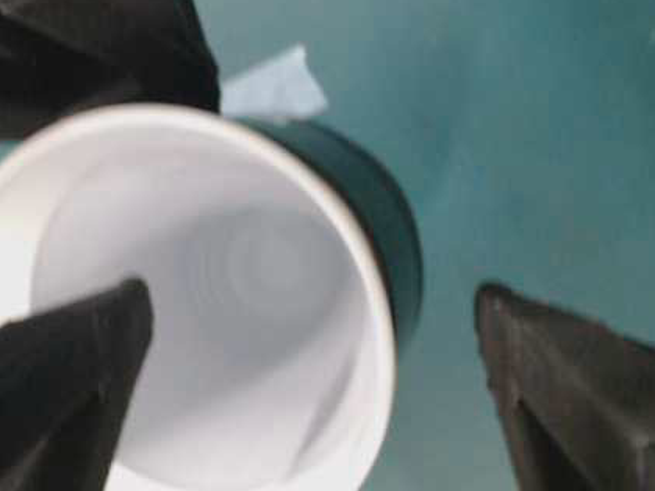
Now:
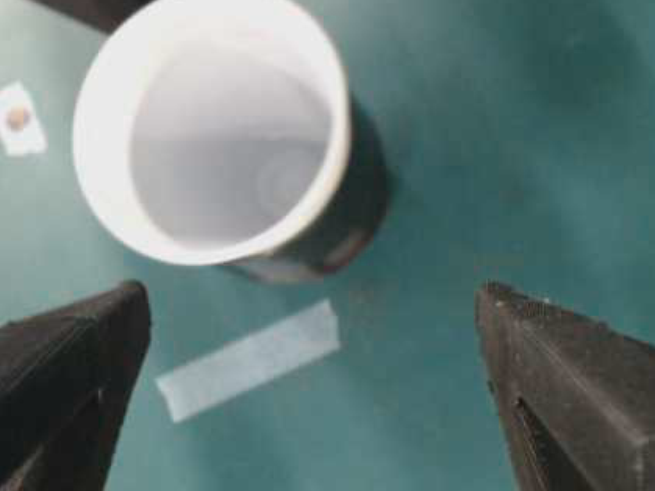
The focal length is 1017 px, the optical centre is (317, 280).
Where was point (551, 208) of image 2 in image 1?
[612, 277]
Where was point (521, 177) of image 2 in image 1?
[575, 235]
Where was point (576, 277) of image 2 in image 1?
hidden
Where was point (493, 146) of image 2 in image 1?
[540, 192]
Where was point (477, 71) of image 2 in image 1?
[522, 88]
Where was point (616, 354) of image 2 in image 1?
on the gripper
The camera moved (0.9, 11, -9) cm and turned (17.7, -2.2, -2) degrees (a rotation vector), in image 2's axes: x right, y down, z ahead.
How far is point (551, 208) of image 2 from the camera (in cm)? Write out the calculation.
Same point in image 1: (612, 277)
Lens distortion: small
With the camera's turn undone = (612, 277) rotated by (-17.7, 2.2, 2) degrees = (665, 615)
Parallax in y = 615 - 208 = 407 px
Pixels from centre = 615 - 280 = 335 px
Depth = (focal length * move down - pixels from centre * move ahead) / parallax = (1017 * 11 - 335 * (-9)) / 407 = (11187 - (-3015)) / 407 = 14202 / 407 = 34.9 cm
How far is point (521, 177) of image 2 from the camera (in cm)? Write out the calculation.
Same point in image 1: (575, 235)
Lens distortion: small
With the camera's turn undone = (575, 235) rotated by (-17.7, 2.2, 2) degrees = (623, 567)
Parallax in y = 567 - 177 = 390 px
Pixels from centre = 567 - 280 = 287 px
Depth = (focal length * move down - pixels from centre * move ahead) / parallax = (1017 * 11 - 287 * (-9)) / 390 = (11187 - (-2583)) / 390 = 13770 / 390 = 35.3 cm
